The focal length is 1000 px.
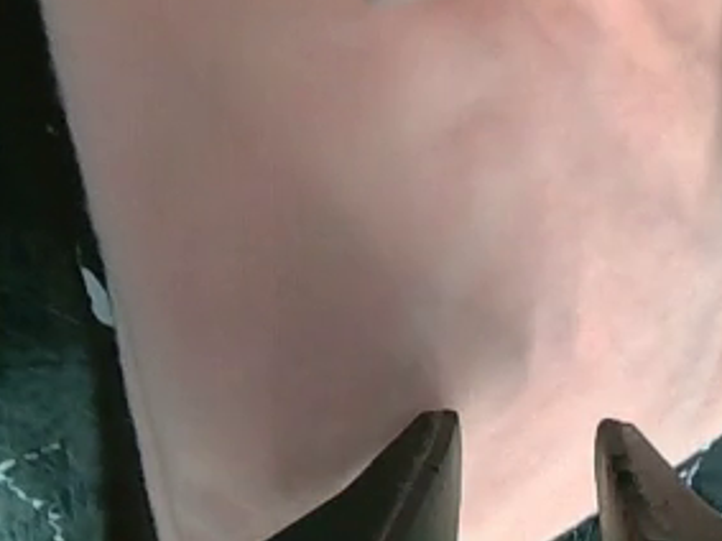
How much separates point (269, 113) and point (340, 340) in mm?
38

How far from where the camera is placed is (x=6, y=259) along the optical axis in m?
0.130

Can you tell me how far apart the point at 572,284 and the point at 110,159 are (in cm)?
7.9

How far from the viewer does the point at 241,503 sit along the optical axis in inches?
6.35

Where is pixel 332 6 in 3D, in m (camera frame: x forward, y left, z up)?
(0.127, 0.003, 0.033)

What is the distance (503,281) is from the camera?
0.160 meters

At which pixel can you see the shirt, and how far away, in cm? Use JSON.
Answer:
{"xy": [488, 182], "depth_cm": 15.0}

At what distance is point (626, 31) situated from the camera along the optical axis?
151 millimetres

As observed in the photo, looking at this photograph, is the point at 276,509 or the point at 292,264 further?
the point at 276,509

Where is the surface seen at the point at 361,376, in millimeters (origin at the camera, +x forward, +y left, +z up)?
(157, 0, -17)

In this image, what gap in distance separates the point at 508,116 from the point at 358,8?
0.030 metres

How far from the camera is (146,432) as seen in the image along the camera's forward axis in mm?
151

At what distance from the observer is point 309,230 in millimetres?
142

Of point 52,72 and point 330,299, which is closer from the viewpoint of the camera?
point 52,72

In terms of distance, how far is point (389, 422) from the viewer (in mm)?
163

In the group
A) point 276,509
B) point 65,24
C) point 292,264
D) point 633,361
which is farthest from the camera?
point 633,361

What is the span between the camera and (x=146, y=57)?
4.79 inches

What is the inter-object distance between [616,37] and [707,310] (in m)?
0.068
